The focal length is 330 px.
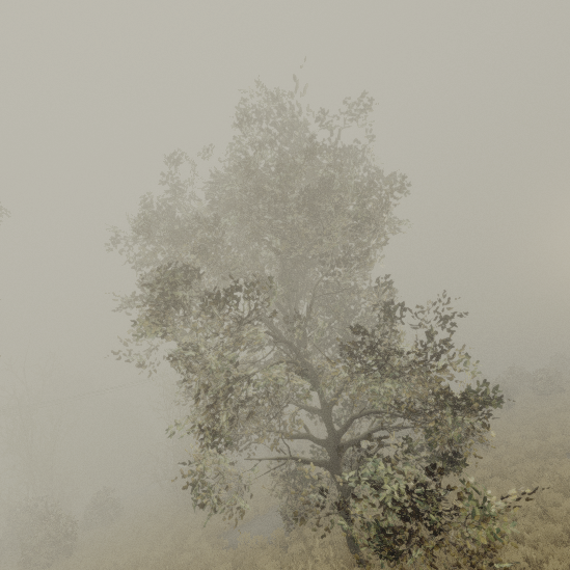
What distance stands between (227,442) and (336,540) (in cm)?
821

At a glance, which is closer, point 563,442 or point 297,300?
point 297,300

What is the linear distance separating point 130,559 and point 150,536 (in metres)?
3.22

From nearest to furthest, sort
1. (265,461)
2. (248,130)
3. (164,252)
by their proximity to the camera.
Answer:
(248,130) → (164,252) → (265,461)

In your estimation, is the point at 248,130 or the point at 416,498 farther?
the point at 248,130

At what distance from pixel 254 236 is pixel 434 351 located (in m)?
7.14

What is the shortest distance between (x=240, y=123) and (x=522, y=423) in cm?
2576

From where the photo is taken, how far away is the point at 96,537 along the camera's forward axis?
23962mm

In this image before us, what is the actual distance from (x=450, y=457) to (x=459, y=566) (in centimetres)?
220

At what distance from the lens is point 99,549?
19.6 metres

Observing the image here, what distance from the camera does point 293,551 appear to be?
42.7ft

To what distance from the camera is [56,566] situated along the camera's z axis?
19.8 metres

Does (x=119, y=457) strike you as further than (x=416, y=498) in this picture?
Yes

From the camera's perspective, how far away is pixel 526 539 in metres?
9.38

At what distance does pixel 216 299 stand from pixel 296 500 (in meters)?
11.8

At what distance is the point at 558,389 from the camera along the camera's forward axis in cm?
2811

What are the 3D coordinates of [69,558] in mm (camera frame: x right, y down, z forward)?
(-12665, 15937, 20474)

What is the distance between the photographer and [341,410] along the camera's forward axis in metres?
15.7

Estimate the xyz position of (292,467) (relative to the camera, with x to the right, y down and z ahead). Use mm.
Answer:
(633, 14884, 27952)

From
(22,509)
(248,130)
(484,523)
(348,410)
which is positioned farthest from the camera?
(22,509)

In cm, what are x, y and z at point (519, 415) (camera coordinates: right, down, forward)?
(1729, 950, 2448)

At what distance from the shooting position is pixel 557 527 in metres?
8.91
